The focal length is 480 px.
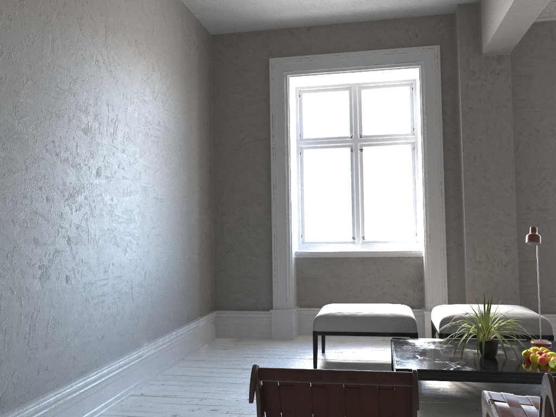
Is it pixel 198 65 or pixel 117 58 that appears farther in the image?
pixel 198 65

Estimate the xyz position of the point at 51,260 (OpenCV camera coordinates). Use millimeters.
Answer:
(-1356, 287, 2635)

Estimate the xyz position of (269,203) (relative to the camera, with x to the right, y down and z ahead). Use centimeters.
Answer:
(-31, -5, 511)

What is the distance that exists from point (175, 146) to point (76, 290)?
1794 mm

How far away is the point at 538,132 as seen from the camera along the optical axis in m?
4.69

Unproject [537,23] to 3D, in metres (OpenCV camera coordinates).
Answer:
(2.35, -1.82, 4.74)

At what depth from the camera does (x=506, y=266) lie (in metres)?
4.50

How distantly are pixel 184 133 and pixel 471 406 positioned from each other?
10.7 feet

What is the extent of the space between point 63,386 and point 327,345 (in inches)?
103

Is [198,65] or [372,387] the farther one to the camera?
[198,65]

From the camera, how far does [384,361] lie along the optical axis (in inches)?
161

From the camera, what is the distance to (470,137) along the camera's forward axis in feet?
15.1

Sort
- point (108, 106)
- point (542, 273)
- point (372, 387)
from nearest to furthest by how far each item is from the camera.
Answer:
point (372, 387) → point (108, 106) → point (542, 273)

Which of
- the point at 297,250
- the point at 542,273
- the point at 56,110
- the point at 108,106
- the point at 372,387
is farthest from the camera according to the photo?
the point at 297,250

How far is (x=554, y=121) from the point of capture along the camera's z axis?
15.3ft

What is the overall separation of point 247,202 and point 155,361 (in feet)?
6.43

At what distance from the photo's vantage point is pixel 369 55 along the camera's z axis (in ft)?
16.3

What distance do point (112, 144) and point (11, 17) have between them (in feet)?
3.38

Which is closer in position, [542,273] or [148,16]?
[148,16]

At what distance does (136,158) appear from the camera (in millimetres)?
3585

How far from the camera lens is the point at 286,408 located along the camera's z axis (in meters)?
1.57

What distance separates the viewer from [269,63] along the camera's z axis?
5.14 m

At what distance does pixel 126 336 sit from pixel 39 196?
1290 millimetres
